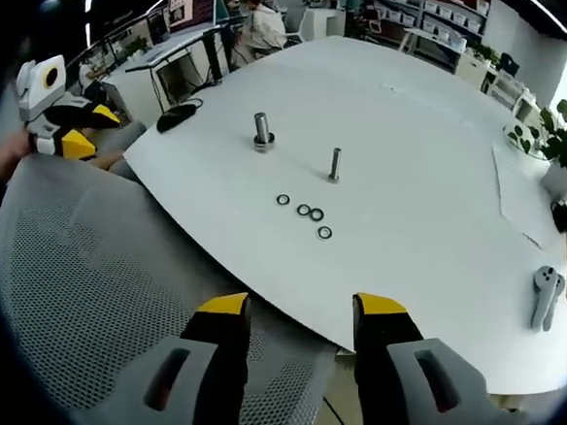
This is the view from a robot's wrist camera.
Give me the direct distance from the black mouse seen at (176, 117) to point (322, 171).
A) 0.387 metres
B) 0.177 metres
A
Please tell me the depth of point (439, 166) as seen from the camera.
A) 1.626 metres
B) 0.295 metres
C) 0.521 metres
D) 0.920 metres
B
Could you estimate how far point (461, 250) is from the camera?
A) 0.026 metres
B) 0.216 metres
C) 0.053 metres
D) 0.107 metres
B
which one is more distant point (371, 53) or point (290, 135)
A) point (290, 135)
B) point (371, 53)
B
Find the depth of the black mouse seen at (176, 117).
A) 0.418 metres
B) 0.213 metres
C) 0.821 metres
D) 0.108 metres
A
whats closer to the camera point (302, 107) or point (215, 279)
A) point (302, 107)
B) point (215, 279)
B
